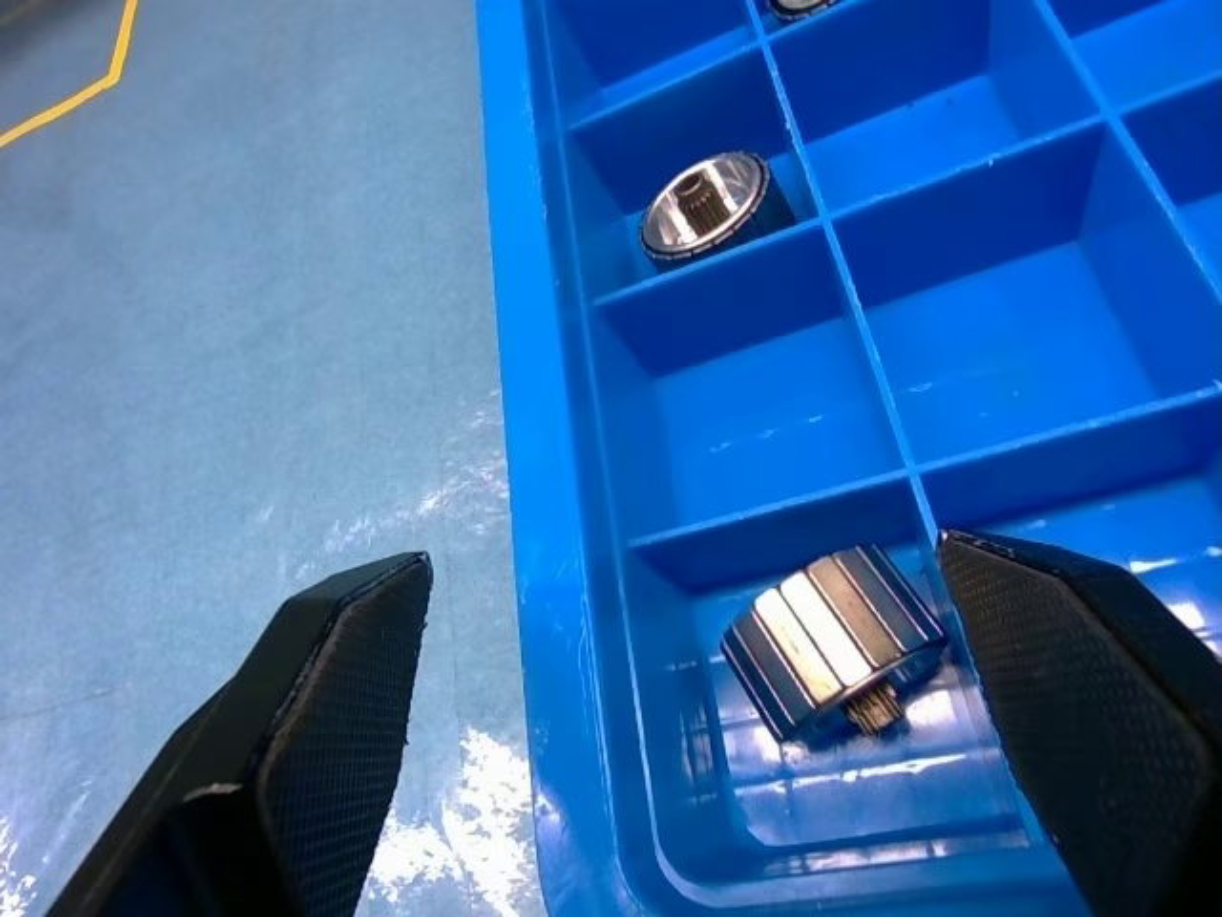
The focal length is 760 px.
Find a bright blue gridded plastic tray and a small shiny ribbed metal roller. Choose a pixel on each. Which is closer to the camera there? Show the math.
Bright blue gridded plastic tray: at (974, 342), depth ≈ 15.9 cm
Small shiny ribbed metal roller: at (837, 639), depth ≈ 12.3 cm
Compare the depths: 12.3 < 15.9
Answer: small shiny ribbed metal roller
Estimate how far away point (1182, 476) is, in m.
0.133
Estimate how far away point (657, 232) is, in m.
0.169
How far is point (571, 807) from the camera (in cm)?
10.8
